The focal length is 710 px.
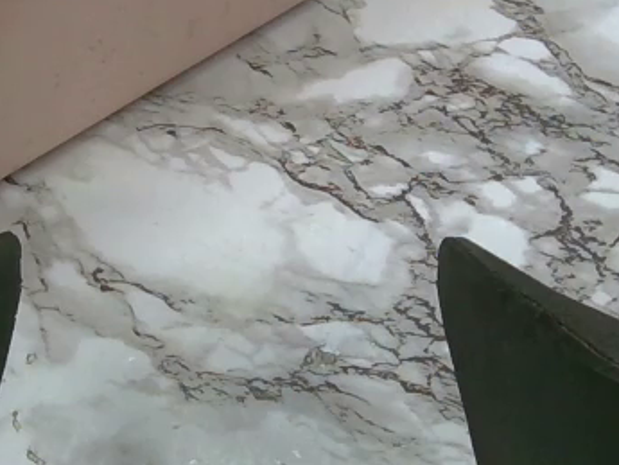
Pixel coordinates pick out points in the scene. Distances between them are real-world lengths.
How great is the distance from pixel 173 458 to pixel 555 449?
12.1 centimetres

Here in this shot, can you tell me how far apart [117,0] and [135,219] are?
72 millimetres

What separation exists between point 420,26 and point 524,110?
0.167 feet

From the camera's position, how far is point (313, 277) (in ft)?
0.705

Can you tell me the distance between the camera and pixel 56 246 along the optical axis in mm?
220

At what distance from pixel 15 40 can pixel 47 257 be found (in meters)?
0.075

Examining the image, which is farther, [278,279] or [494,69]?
[494,69]

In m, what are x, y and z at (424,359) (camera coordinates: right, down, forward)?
(0.032, 0.035, 0.203)

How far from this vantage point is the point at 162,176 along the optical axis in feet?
0.759

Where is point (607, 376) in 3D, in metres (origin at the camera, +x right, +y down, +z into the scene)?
(0.033, 0.016, 0.083)

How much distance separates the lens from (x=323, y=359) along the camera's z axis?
0.204 m

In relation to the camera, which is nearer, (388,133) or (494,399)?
(494,399)

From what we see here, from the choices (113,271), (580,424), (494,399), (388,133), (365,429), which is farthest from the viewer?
(388,133)

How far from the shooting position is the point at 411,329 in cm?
20.7

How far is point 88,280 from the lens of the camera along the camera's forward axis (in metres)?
0.215

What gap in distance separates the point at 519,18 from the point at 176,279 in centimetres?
15.8

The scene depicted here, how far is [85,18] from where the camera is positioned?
7.11 inches

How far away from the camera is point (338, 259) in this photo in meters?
0.218

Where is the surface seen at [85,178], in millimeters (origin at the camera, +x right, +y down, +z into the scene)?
(-75, -18, 231)

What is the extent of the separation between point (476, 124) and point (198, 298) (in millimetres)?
109

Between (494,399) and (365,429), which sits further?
(365,429)

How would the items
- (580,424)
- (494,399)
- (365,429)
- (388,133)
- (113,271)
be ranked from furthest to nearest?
(388,133) → (113,271) → (365,429) → (494,399) → (580,424)

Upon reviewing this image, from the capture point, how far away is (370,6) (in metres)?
0.265
